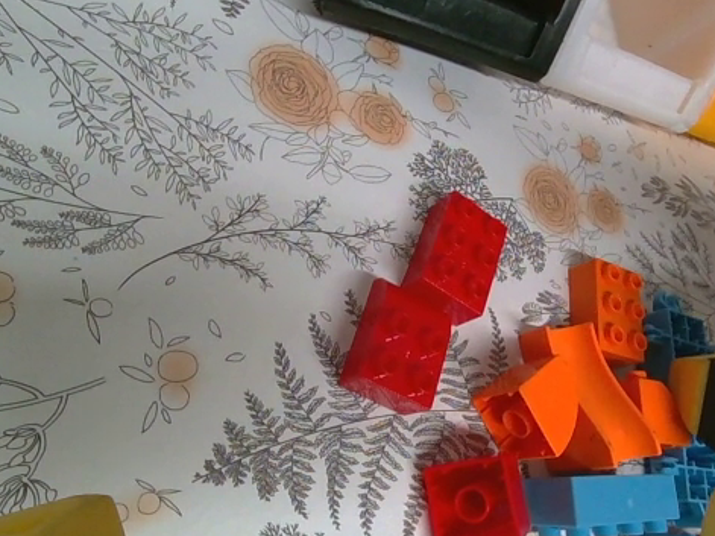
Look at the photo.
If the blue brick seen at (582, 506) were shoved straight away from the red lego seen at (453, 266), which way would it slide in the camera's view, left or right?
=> right
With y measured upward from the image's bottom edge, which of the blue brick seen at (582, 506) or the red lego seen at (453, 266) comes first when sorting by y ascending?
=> the blue brick
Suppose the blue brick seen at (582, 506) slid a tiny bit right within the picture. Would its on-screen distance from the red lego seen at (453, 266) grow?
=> yes
